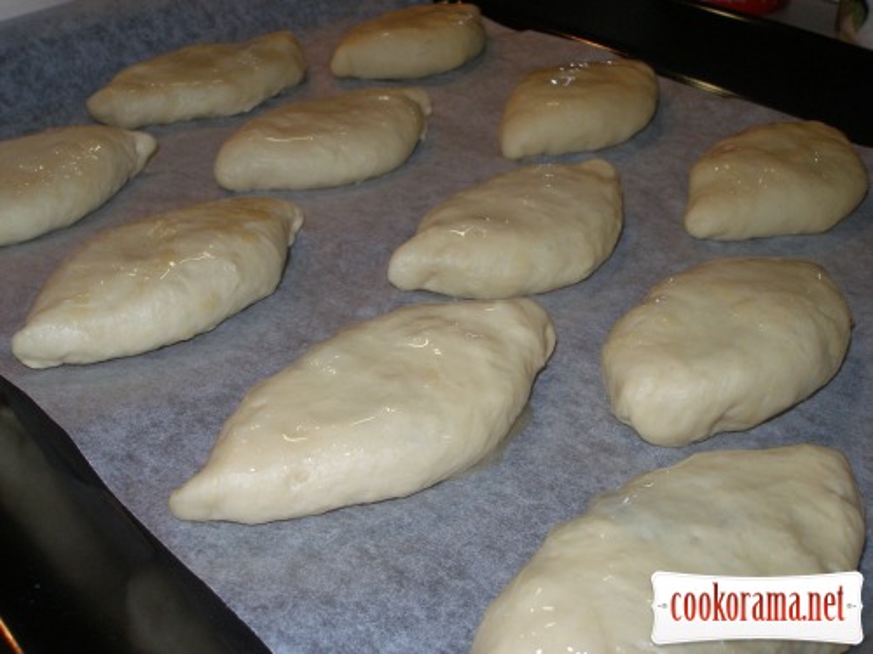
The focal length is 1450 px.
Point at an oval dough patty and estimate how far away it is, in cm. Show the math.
Location: (376, 412)
Opposite edges: (170, 506), (550, 328)
Apparent span = sqrt((550 - 170)**2 + (506 - 328)**2) = 420 px
Physical span ~ 12.5 cm
Distance from the camera = focal length * physical span / apparent span = 1450 * 12.5 / 420 = 43.2 cm
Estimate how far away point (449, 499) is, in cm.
42.7
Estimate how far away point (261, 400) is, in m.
0.436
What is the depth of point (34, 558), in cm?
39.9
